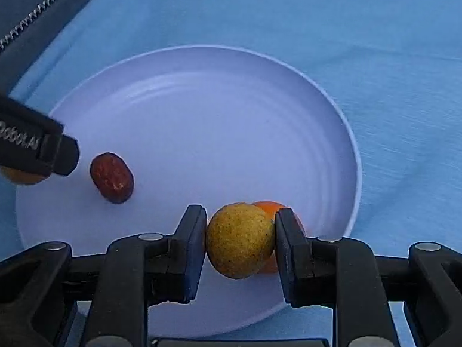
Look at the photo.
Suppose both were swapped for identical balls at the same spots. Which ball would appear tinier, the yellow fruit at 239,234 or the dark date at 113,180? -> The dark date.
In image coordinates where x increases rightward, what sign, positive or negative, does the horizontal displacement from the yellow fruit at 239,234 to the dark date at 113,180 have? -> Negative.
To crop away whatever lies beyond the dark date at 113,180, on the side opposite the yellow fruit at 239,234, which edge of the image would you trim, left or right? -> Left.
